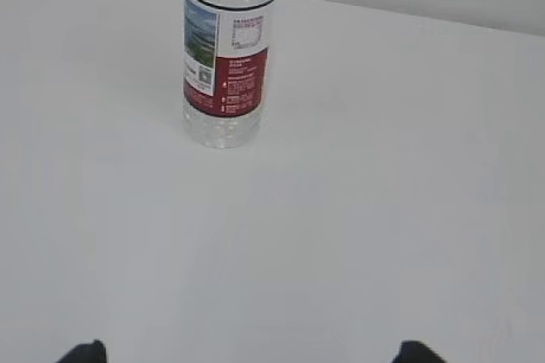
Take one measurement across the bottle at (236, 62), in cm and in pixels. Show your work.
Physical span ≈ 5.7 cm
Edge pixels: (185, 62), (265, 62)
Apparent span = 265 - 185 = 80 px
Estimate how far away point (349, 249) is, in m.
0.410
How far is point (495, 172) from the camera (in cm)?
46.9
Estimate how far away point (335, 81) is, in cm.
53.0
